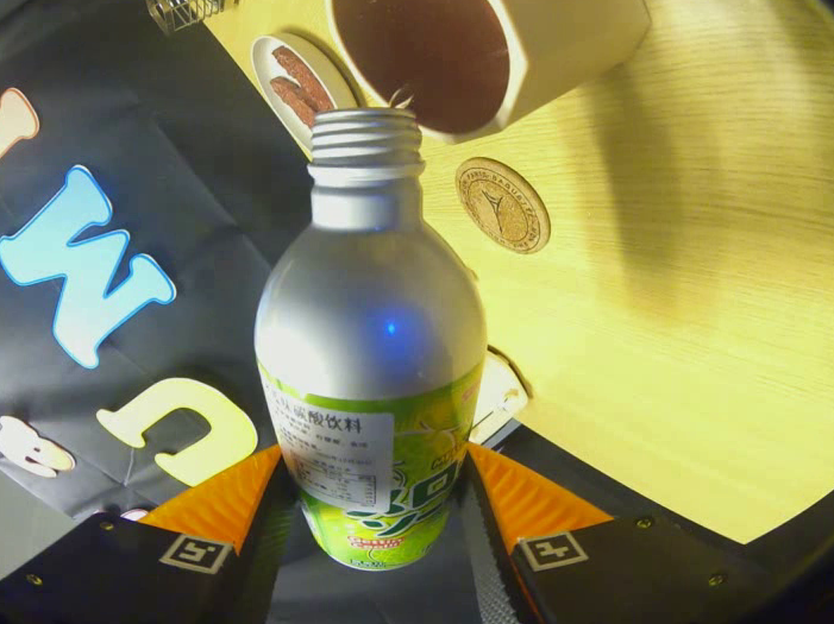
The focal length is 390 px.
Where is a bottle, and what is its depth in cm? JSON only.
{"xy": [369, 316], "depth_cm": 8.2}
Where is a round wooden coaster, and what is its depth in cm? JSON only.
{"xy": [501, 200], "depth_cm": 29.7}
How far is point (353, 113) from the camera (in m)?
0.080
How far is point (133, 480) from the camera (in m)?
0.707
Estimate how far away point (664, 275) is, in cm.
20.6
